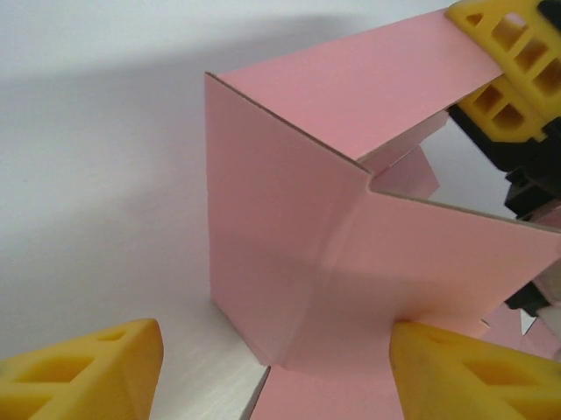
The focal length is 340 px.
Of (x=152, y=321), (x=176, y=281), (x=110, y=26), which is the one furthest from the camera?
(x=110, y=26)

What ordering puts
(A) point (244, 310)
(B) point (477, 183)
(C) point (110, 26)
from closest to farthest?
(A) point (244, 310), (C) point (110, 26), (B) point (477, 183)

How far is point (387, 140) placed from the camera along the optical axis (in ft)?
0.259

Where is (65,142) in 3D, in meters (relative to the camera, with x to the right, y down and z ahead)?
(-0.090, -0.029, 0.145)

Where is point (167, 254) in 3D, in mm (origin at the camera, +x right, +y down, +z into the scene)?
(-48, 19, 150)

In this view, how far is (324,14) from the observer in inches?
11.60

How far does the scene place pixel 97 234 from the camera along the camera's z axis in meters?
0.139

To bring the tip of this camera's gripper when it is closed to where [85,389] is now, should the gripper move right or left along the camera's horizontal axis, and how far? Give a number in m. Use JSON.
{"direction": "left", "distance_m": 0.035}

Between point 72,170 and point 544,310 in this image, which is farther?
point 72,170

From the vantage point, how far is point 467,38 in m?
0.130

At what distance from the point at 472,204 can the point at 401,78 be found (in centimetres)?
22.9

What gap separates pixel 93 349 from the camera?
7.2 centimetres

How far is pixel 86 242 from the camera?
0.443 feet

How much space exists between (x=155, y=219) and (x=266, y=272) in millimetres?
74

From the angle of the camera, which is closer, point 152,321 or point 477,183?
point 152,321

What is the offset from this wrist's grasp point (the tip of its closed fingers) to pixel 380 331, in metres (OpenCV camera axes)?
(0.028, 0.000, 0.005)

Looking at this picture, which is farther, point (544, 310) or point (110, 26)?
point (110, 26)

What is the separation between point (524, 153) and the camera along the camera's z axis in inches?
5.55

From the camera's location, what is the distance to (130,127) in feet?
0.535

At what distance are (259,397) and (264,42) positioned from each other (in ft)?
0.715

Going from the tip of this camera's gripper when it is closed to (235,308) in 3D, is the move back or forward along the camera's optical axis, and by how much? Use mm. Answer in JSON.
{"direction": "forward", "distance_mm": 40}

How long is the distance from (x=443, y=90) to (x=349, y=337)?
0.257 feet

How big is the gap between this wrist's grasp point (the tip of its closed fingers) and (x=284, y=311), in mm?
13

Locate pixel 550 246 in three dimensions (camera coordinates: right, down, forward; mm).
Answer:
(55, 7, 68)

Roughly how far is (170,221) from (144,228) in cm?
1.2

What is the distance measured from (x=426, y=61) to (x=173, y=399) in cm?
15.0

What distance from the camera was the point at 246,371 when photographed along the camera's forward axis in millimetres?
149
